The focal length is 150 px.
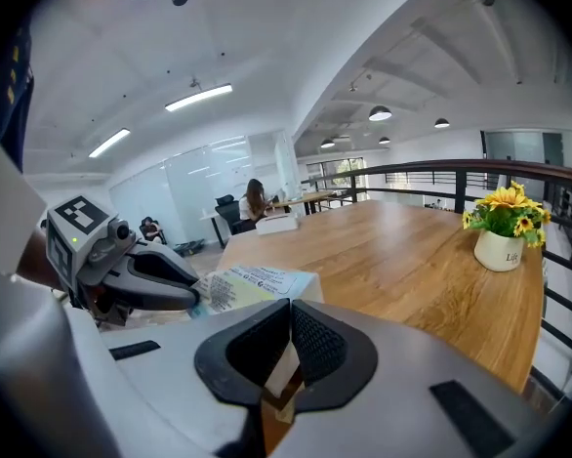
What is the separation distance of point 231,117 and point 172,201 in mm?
2404

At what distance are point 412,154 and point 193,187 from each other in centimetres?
754.3

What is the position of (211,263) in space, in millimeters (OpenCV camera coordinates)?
(-1324, 607, 2439)

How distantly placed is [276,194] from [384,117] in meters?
2.955

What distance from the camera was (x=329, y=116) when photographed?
405.5cm

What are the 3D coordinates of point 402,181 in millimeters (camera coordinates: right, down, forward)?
(4950, -2031, 5095)

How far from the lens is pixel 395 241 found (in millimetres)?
375

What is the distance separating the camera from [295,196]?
196.6cm

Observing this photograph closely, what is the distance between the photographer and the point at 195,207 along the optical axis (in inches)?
125.90

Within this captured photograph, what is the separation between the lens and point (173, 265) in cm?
15.5

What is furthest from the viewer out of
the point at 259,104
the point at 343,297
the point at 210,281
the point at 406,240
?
the point at 259,104

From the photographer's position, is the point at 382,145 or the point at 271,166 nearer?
the point at 271,166

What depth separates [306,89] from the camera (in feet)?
6.186

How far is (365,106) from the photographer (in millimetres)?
3572

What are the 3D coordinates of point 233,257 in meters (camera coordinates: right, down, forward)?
(-0.201, 0.109, 0.548)

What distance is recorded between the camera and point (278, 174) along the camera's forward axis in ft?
11.426

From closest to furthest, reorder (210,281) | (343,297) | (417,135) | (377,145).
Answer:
(210,281), (343,297), (417,135), (377,145)

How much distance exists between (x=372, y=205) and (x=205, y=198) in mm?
3440

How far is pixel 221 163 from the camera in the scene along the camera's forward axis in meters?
3.077

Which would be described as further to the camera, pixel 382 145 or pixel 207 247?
pixel 382 145

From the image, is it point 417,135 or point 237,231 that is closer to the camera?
point 237,231

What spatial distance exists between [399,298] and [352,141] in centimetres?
627.6

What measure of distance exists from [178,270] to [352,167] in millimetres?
6562
